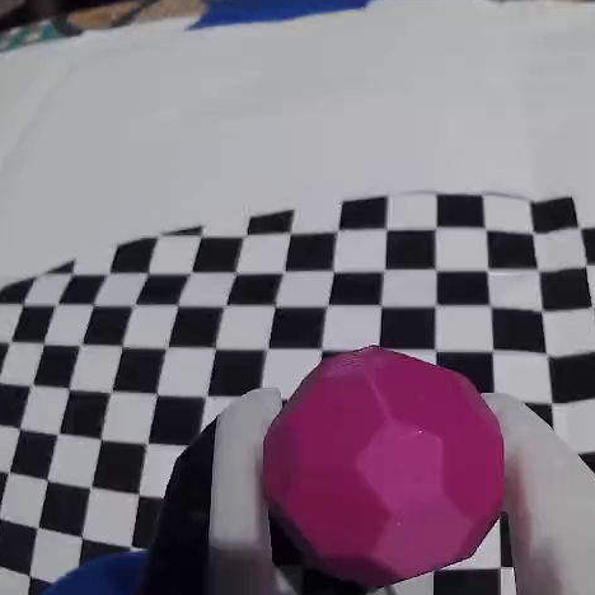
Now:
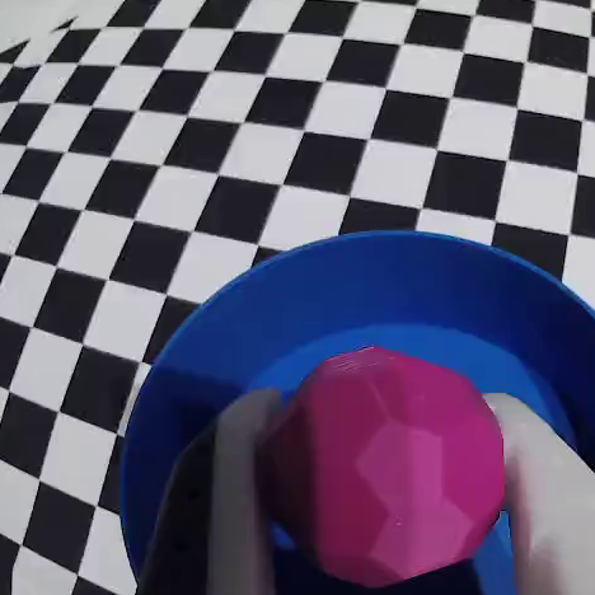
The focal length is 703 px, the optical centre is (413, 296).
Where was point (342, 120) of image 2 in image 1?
[127, 430]
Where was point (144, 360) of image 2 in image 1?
out of view
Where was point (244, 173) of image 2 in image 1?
[65, 482]
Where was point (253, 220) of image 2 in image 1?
[77, 521]
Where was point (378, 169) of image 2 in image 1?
[156, 473]
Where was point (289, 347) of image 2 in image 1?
out of view
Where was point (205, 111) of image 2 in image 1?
[32, 426]
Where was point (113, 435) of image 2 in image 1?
out of view
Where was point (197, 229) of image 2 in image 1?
[41, 529]
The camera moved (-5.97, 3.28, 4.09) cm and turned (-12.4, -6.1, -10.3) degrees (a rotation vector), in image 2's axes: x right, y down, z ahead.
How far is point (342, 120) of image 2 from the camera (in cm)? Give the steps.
In image 1: (127, 430)
Lens distortion: too large to triangulate
Depth by eye ~ 20.2 cm
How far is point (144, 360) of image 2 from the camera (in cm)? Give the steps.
In image 1: out of view, so can't triangulate
Depth by eye ~ 17.0 cm
